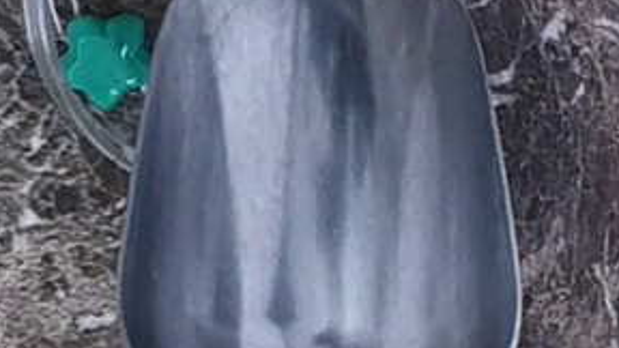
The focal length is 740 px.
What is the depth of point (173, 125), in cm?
11.7
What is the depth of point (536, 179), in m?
0.27
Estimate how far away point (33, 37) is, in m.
0.17
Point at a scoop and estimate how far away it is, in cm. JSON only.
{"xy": [321, 276], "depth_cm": 10.6}
